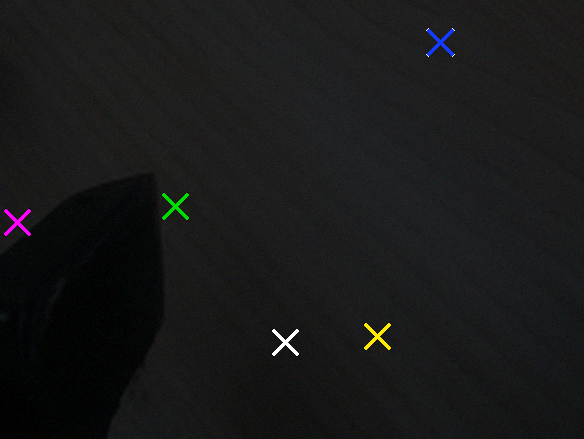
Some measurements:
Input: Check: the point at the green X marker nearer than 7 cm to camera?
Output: No.
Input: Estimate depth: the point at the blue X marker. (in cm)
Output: 15.0 cm.
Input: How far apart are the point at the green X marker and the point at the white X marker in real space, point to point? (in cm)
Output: 3.7 cm.
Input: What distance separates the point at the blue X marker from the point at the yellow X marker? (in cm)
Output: 6.9 cm.
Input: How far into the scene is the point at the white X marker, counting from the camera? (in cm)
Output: 12.1 cm.
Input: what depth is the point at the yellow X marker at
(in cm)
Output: 11.9 cm.
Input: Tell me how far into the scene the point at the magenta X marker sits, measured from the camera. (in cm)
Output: 14.3 cm.
